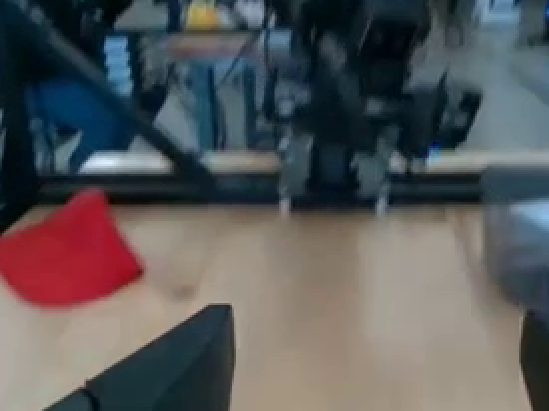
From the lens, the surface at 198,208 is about 74.3 cm away.
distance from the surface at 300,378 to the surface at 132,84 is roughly 175.3 cm
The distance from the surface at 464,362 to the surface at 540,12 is 558.6 cm.
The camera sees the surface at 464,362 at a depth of 45.2 cm.
